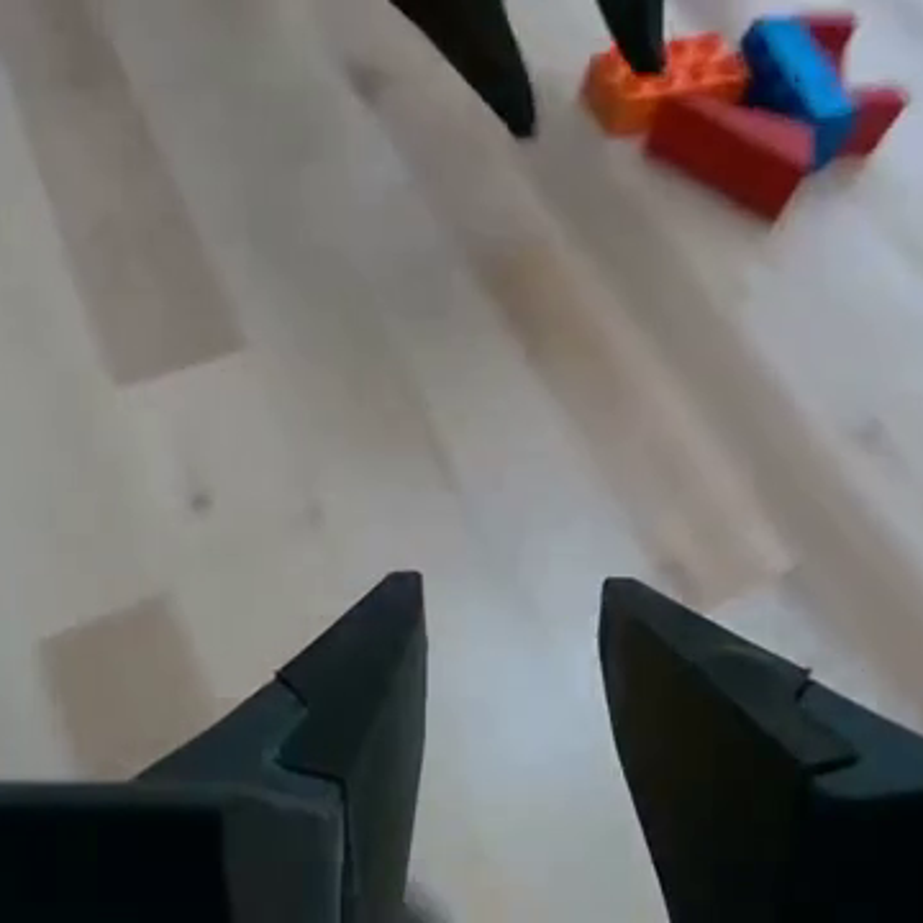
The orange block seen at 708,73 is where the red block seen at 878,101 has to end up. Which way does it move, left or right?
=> left
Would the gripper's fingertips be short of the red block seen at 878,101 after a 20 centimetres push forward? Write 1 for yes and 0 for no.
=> 1
